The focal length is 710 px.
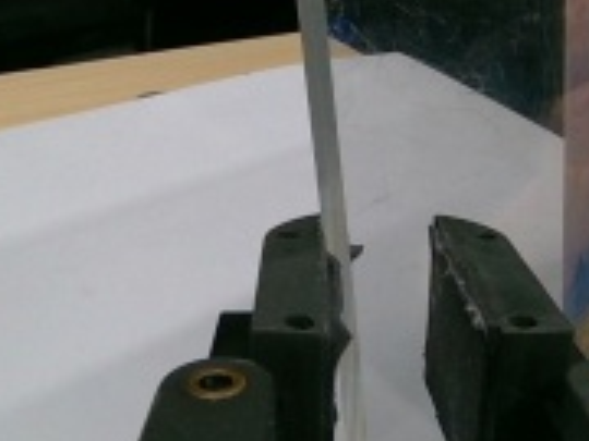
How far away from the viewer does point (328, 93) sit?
3.58 inches

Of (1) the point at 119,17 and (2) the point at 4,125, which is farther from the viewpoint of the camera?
(1) the point at 119,17

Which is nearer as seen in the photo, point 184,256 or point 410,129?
point 410,129

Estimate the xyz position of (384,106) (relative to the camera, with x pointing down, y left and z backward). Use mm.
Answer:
(-15, -12, -97)

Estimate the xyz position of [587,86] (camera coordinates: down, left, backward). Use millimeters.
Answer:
(-30, -66, -159)

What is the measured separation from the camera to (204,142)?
0.457 m

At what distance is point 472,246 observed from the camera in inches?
4.04

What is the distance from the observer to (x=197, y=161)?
17.17 inches

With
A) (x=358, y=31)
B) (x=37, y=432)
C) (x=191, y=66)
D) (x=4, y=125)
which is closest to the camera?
(x=358, y=31)

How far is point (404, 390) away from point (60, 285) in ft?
0.819

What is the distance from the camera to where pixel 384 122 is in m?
0.098

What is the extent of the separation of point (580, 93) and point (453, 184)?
0.061 meters

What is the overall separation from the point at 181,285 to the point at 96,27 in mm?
1036

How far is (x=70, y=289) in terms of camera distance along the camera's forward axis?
32.4 centimetres

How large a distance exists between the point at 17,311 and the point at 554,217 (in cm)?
23.4

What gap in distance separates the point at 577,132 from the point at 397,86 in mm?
79

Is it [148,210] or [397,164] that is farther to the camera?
[148,210]

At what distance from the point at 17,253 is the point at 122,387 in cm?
9.6

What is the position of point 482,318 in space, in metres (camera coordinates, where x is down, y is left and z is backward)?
(0.012, -0.022, -0.083)

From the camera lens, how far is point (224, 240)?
378mm

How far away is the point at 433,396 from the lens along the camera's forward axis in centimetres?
10.5

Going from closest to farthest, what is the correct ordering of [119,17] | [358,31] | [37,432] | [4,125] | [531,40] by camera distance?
[358,31]
[531,40]
[37,432]
[4,125]
[119,17]

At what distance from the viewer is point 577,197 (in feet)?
0.541
